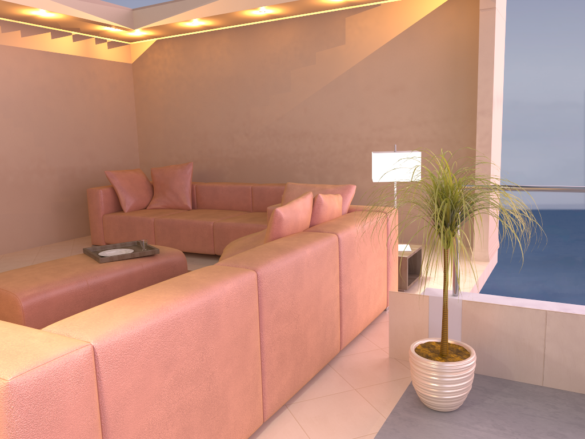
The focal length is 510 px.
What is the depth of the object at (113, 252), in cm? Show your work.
Edge pixels: (98, 254), (133, 249)
Physical size ~ 25.5 cm
Size in the image = sqrt((133 - 98)**2 + (254 - 249)**2) = 35 px
Distance = focal length * physical size / size in the image = 510 * 25.5 / 35 = 371.6 cm
